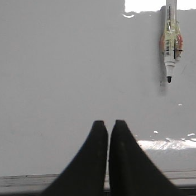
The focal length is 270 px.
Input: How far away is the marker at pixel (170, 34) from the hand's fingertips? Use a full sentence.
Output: The Euclidean distance from the gripper fingertips to the marker at pixel (170, 34) is 0.271 metres.
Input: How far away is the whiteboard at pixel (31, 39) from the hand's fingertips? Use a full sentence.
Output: The Euclidean distance from the gripper fingertips to the whiteboard at pixel (31, 39) is 0.298 metres.
